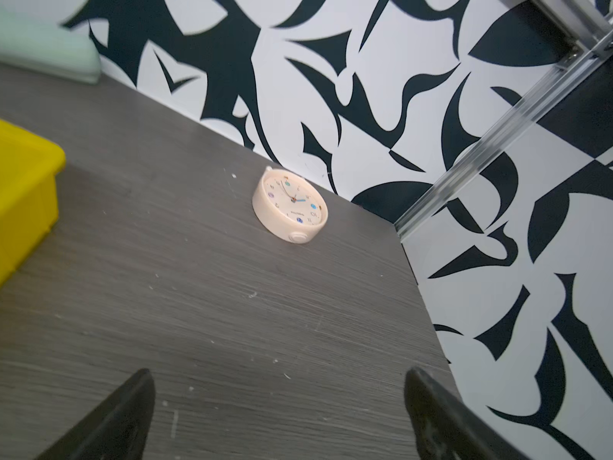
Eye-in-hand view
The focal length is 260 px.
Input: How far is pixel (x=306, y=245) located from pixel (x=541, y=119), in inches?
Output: 18.7
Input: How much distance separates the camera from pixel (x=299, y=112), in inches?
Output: 20.3
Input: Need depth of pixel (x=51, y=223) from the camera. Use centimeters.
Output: 21.3
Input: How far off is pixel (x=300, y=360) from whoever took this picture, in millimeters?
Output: 274
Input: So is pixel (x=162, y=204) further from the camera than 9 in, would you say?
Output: Yes.
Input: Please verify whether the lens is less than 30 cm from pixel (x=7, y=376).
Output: Yes.
